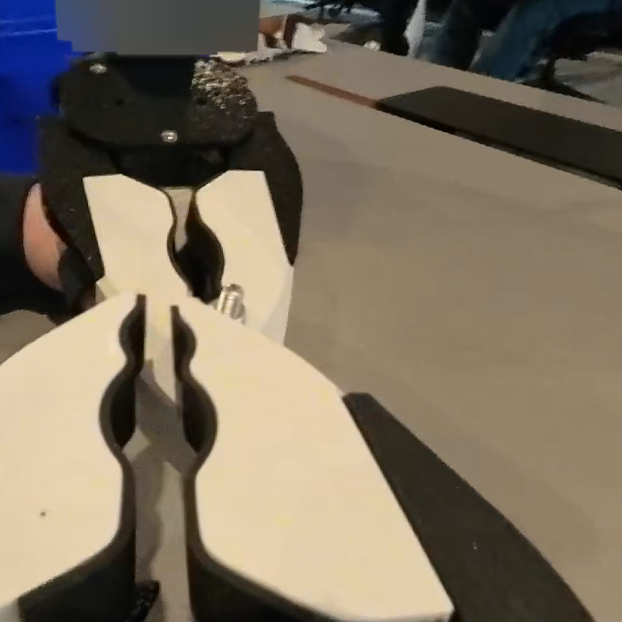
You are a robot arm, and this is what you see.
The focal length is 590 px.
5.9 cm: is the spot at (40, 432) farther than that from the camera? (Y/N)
Y

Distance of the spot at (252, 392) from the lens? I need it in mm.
Maybe 95 mm.

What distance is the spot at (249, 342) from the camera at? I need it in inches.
Estimated at 4.3 in.

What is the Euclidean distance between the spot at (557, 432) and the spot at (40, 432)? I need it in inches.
Estimated: 8.8 in.

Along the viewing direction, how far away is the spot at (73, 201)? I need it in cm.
Around 17.9 cm.

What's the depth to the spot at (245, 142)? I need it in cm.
About 21.9 cm.

